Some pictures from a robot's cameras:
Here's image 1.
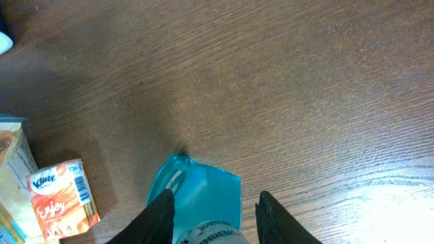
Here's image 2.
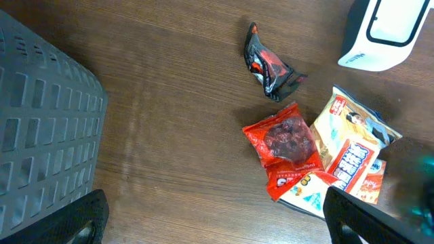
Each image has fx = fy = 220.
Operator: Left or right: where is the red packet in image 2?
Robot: right
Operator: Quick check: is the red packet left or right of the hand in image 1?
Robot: left
